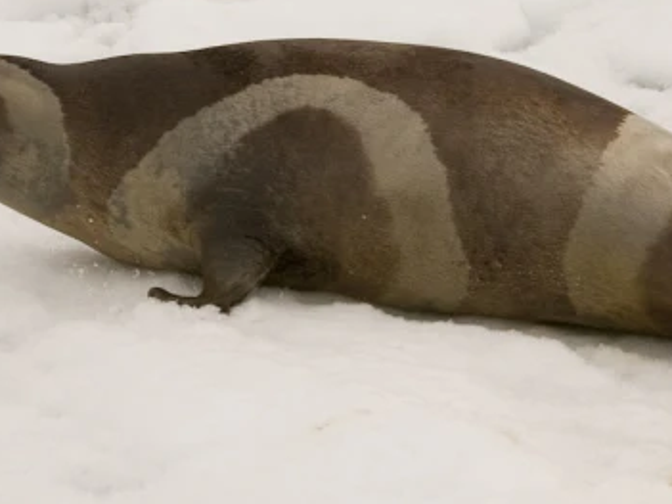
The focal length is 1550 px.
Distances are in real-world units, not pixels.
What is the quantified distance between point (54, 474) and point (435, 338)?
1125 mm

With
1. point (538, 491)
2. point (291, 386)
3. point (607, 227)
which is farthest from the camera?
point (607, 227)

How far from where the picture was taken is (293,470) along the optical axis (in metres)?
2.80

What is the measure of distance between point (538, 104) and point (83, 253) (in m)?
1.34

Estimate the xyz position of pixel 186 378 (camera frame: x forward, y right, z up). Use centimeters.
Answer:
(325, -31, -26)

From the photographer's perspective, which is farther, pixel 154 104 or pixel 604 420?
pixel 154 104

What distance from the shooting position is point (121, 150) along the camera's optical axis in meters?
4.17

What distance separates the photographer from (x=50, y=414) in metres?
3.14

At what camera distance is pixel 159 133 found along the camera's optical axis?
4144 millimetres

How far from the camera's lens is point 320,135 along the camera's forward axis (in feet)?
13.2

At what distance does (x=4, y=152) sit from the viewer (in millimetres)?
4234

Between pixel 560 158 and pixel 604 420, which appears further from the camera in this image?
pixel 560 158

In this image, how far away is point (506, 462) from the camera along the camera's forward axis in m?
2.80

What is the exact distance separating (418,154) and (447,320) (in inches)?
16.9

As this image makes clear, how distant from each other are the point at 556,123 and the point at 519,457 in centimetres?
130

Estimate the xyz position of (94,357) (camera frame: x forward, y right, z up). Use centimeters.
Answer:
(340, -52, -23)

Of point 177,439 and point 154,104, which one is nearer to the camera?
point 177,439

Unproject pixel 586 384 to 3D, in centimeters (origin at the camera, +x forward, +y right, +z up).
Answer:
(344, 56, -29)

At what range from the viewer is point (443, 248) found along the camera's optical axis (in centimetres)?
387

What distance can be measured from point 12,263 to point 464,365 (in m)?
1.35

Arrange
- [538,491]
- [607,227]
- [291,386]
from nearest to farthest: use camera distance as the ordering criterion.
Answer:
1. [538,491]
2. [291,386]
3. [607,227]

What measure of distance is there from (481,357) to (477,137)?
64cm

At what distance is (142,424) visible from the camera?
303 centimetres
